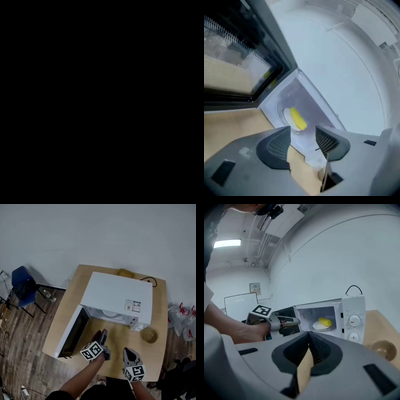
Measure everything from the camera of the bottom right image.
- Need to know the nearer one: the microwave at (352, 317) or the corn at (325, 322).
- The microwave.
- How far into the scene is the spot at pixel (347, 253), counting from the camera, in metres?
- 0.440 metres.
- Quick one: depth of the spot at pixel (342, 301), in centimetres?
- 16.1 centimetres.
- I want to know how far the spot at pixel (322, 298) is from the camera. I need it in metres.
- 0.820 metres.
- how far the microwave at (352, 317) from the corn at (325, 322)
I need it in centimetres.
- 23.5 centimetres.
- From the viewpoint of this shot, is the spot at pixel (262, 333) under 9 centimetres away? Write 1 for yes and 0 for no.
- 0
